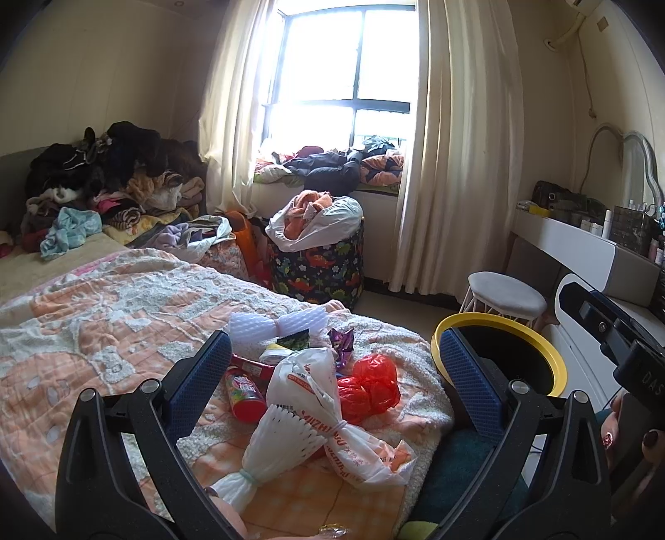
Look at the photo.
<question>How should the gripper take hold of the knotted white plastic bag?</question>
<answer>Gently, by a gathered part</answer>
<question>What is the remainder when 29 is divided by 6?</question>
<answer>Five</answer>
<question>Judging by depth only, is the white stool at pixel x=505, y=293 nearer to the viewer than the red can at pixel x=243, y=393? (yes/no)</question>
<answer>No</answer>
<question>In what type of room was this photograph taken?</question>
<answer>A bedroom</answer>
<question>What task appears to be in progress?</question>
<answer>Clearing up rubbish</answer>
